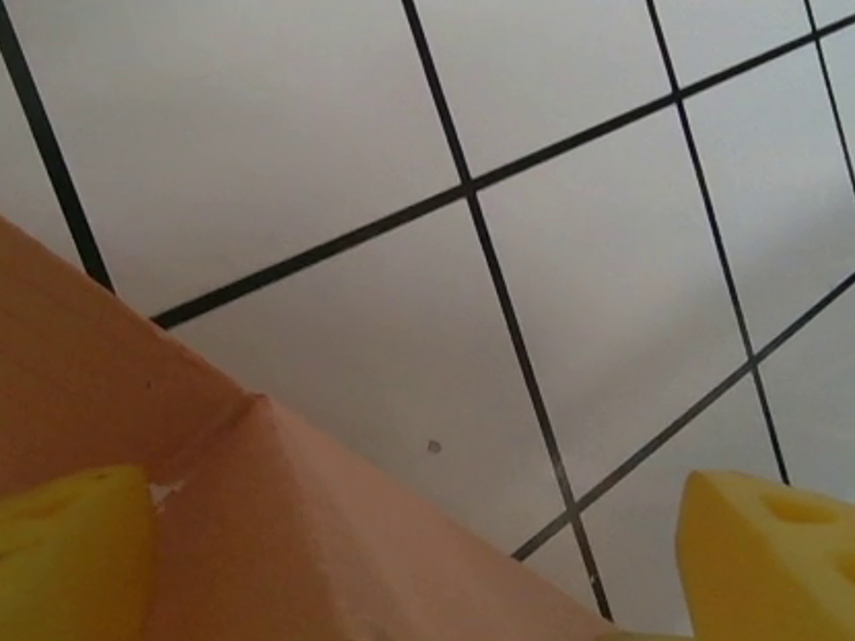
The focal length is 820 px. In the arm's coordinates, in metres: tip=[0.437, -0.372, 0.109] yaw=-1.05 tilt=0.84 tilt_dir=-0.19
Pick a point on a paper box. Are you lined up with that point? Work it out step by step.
Paper box: at (340, 606)
Where the gripper would land if lowered straight down: (350, 487)
Offset right in the image: about -0.012 m
Offset up in the image: about -0.007 m
Image right, in the arm's axes = (cos(yaw), sin(yaw)) = (cos(-1.05), sin(-1.05)) = (0.498, -0.867)
Image up, in the arm's axes = (-sin(yaw), cos(yaw)) = (0.867, 0.498)
Move = offset right * image right + offset up * image up = -0.012 * (0.498, -0.867) + (-0.007) * (0.867, 0.498) = (-0.012, 0.007) m
Target = tip + move = (0.437, -0.372) + (-0.012, 0.007) = (0.425, -0.365) m
Distance to move = sqrt((-0.012)^2 + 0.007^2) = 0.014 m
Lined up (within 0.02 m)? 0.014 < 0.02, so yes
